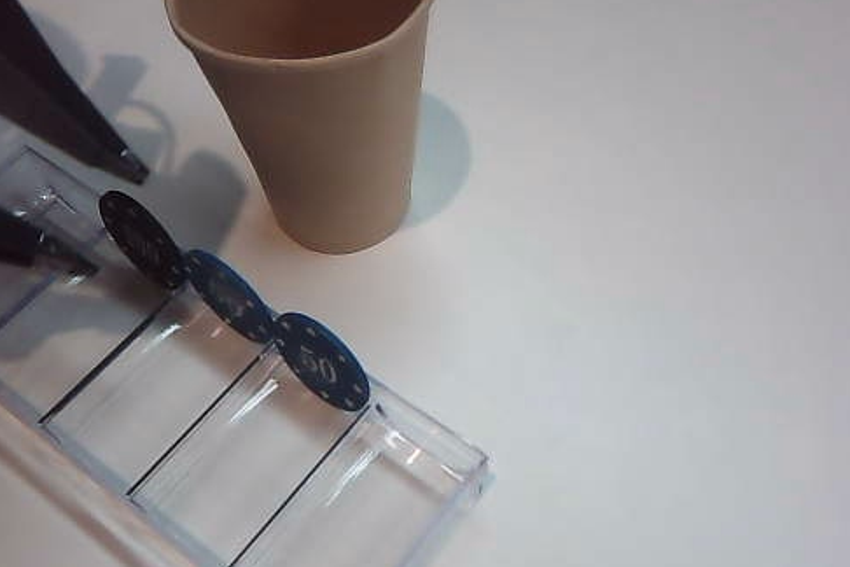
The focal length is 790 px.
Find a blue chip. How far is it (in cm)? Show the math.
Location: (317, 356)
Endpoints: (278, 318), (365, 404)
Size in the image = √((365 - 278)² + (404 - 318)²) = 122 px
Real size ≈ 3.7 cm
Depth = focal length × real size / size in the image = 790 × 3.7 / 122 = 24.0 cm
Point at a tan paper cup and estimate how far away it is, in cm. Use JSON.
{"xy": [254, 27], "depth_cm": 25.3}
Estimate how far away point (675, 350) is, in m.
0.265
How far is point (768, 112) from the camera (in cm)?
30.9
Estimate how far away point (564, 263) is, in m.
0.284
